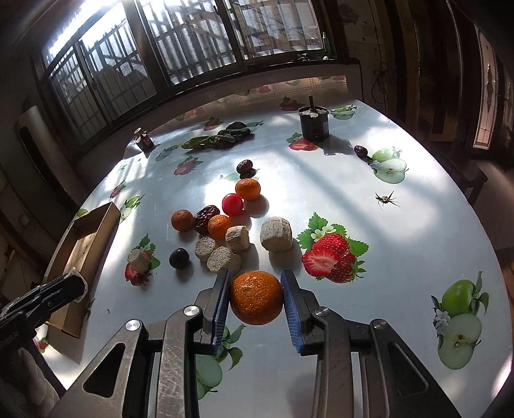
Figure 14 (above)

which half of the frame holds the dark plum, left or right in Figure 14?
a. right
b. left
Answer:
b
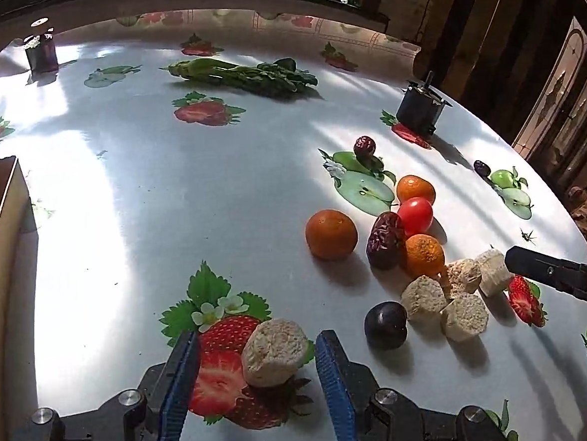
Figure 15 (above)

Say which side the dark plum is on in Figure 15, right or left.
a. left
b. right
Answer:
b
